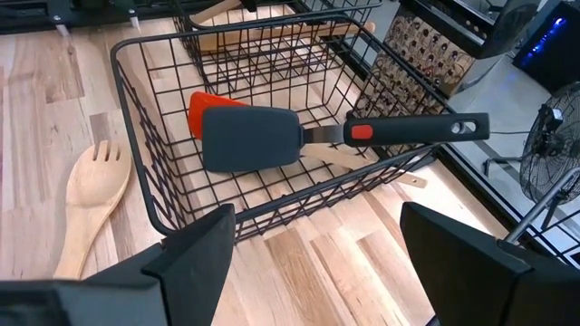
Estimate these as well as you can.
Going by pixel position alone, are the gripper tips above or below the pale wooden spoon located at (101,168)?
The gripper tips appear below the pale wooden spoon located at (101,168) in the image.
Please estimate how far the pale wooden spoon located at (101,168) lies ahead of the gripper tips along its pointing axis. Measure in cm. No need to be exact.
21cm forward.
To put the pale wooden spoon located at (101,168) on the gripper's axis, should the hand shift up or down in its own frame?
It's down in the gripper's frame.
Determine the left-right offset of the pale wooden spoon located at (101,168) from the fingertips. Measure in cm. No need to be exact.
Something like 23cm left.
